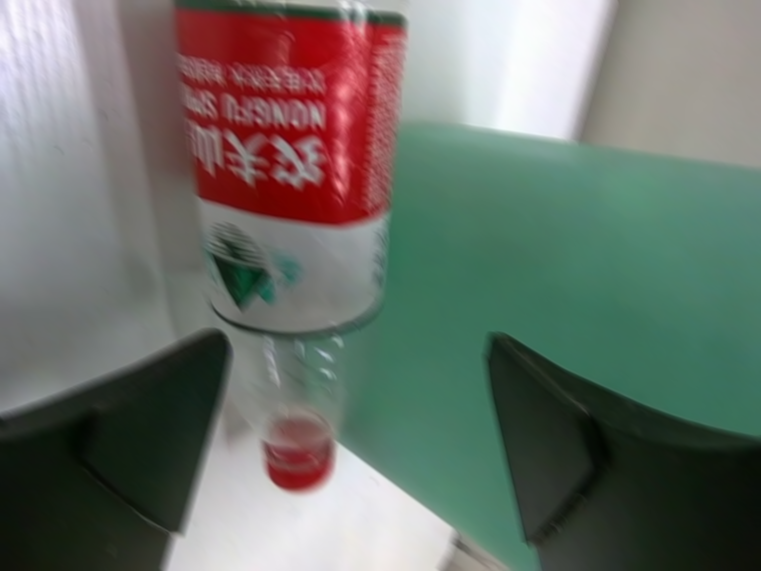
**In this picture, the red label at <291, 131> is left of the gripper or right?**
Left, as far as I can tell.

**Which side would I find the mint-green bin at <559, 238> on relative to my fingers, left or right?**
Should be right.

